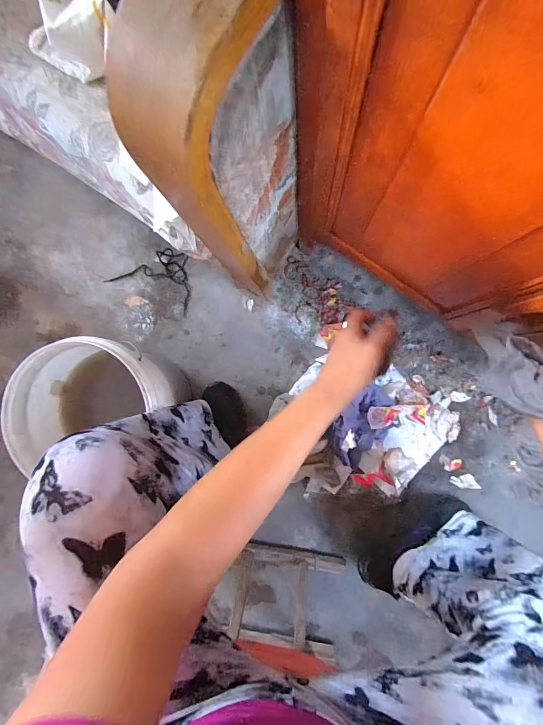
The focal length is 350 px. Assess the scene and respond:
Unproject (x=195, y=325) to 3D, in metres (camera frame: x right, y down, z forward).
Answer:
(-0.170, -0.082, 0.776)

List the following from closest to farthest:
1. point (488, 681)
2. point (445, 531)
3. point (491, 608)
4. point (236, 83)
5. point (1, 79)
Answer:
point (236, 83) < point (488, 681) < point (491, 608) < point (1, 79) < point (445, 531)

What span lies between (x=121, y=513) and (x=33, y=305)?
2.273 feet

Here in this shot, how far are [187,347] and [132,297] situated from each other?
17.9 cm

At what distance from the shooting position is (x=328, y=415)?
0.372m

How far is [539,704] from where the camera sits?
29.6 centimetres

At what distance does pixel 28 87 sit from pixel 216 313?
453 millimetres

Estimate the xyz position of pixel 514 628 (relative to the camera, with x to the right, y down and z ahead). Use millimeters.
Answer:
(257, 281, 368)

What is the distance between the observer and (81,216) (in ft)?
2.589

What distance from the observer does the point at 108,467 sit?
0.330 m

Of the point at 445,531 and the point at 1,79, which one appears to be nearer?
the point at 1,79

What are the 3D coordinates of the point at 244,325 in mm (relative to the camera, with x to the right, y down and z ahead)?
(-59, -81, 770)

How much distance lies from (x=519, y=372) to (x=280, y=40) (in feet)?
1.089

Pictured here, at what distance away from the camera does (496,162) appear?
10.03 inches

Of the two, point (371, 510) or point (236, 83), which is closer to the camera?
point (236, 83)

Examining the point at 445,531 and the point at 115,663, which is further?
the point at 445,531

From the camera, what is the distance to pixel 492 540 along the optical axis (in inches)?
21.20

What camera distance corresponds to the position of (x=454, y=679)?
344 millimetres

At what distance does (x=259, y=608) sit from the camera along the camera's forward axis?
722 millimetres

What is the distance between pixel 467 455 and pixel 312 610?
0.474 metres

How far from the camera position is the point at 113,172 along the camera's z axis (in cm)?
50.0

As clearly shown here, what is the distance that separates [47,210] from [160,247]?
0.284m

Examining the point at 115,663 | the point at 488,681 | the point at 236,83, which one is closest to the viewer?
the point at 115,663
